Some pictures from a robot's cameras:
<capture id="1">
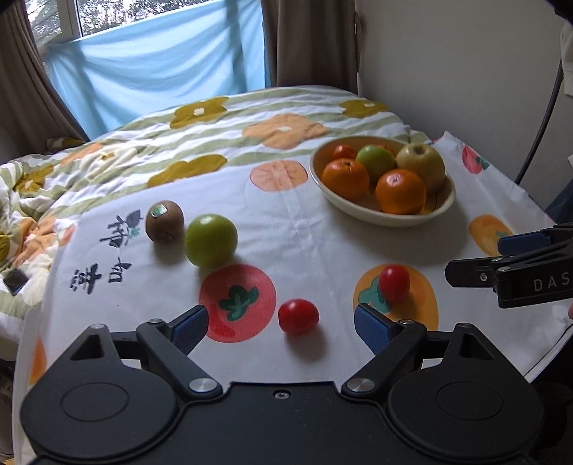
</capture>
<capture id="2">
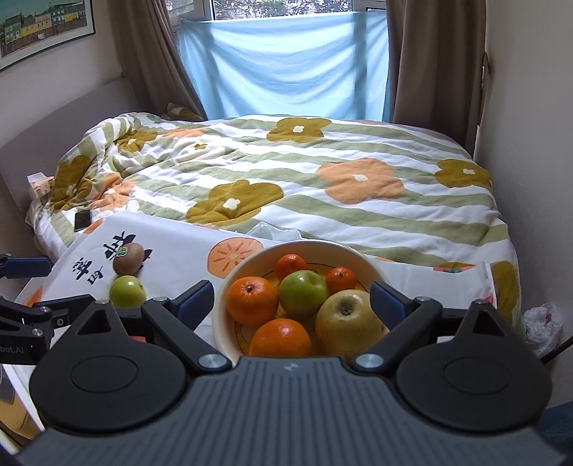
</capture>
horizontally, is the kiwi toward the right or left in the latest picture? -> left
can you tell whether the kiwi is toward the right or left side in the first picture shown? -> left
